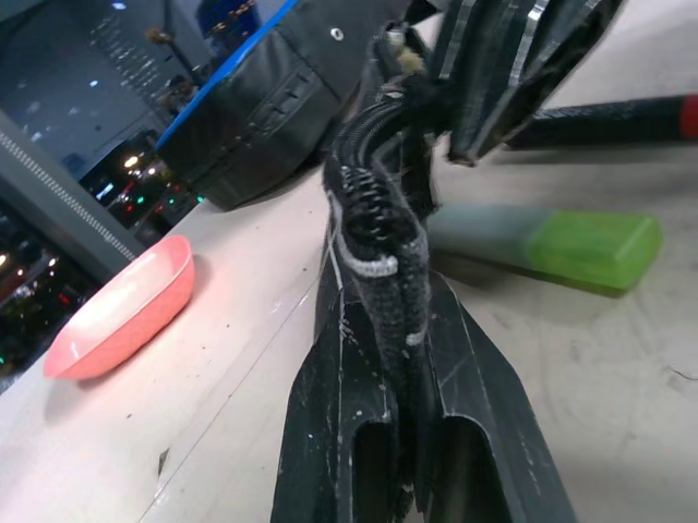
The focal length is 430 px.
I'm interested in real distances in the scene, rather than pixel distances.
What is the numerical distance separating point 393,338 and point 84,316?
415 millimetres

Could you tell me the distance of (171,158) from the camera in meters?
0.451

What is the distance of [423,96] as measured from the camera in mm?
92

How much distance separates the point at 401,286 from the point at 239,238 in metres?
0.373

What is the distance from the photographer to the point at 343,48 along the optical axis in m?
0.439

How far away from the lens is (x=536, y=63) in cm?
8.7

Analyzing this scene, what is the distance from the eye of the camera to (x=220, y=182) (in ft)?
1.487

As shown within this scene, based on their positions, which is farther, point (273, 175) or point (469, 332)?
point (273, 175)

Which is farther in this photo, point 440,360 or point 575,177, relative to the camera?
point 575,177

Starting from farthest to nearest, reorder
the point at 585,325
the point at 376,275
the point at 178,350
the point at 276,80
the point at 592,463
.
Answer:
1. the point at 276,80
2. the point at 178,350
3. the point at 585,325
4. the point at 592,463
5. the point at 376,275

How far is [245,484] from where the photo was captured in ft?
0.546

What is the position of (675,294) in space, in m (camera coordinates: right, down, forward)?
(0.095, 0.009, 0.125)

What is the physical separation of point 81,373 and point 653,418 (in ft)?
1.152

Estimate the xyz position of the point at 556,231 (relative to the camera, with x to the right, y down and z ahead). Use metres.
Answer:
(0.074, -0.012, 0.154)

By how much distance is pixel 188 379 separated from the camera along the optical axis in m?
0.259

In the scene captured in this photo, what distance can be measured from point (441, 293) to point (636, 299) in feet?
0.286

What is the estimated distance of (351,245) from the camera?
0.060 metres

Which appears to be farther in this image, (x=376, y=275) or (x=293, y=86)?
(x=293, y=86)

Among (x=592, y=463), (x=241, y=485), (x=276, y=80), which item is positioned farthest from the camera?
(x=276, y=80)

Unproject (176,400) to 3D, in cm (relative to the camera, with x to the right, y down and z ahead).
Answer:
(-10.0, 7.9, 24.8)

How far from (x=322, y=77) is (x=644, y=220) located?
34.2cm

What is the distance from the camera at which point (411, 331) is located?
62 mm

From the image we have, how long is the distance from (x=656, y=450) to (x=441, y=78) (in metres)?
0.098
